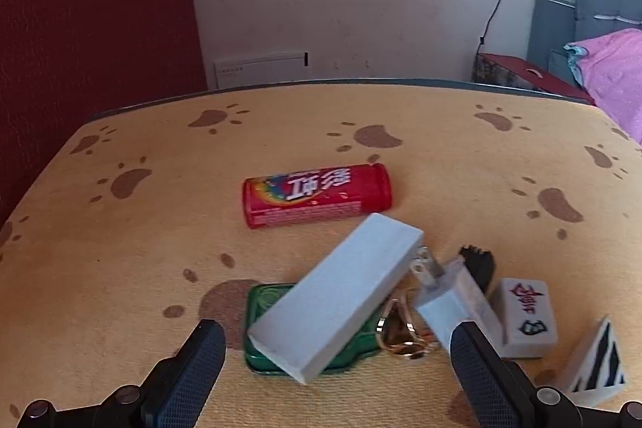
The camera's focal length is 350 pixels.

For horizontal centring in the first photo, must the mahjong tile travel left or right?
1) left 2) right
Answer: 1)
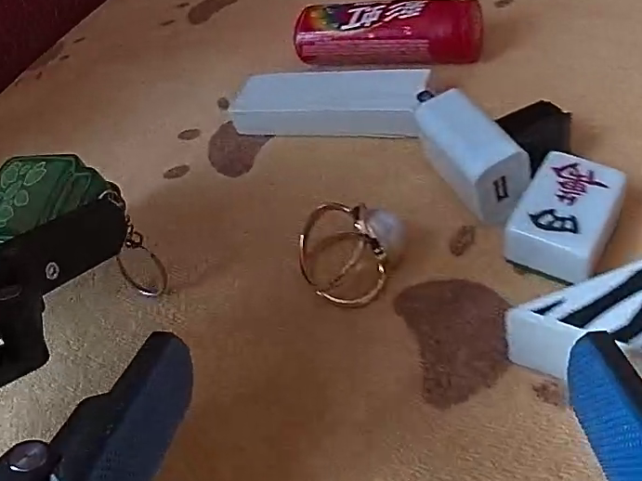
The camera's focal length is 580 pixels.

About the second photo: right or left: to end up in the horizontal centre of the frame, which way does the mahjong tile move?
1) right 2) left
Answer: 2)
